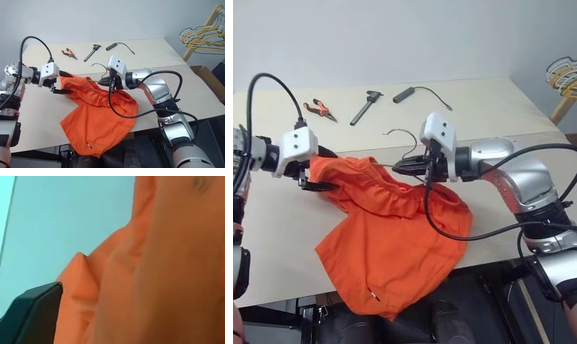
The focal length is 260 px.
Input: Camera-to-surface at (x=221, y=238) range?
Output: 3.6 inches.
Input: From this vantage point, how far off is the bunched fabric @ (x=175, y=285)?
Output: 3.5 inches.
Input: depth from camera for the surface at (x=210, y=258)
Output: 3.6 inches.
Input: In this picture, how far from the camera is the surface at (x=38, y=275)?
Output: 9.2 inches.
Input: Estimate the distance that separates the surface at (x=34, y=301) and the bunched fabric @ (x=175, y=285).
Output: 1.8 inches.
